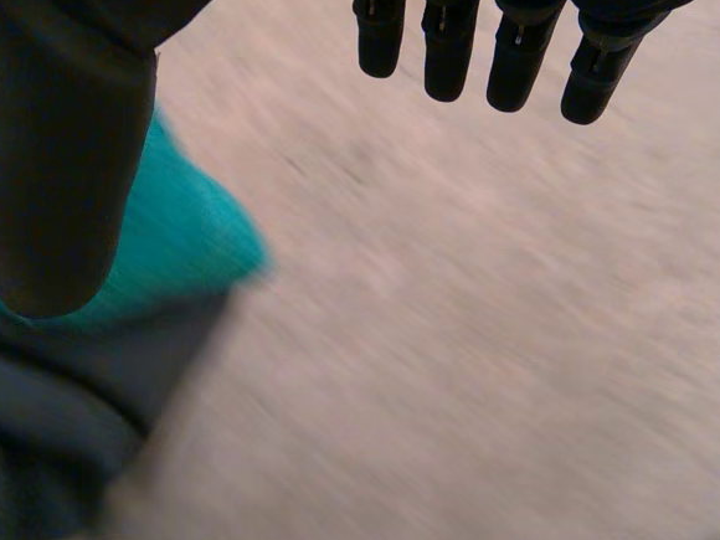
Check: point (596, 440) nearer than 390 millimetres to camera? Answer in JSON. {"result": false}
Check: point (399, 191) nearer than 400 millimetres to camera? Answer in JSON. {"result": false}
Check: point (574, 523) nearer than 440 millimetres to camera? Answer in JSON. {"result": false}
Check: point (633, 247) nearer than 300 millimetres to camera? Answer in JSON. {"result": false}
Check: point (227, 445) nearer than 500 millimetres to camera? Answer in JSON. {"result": false}
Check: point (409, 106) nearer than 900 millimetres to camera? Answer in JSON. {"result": true}
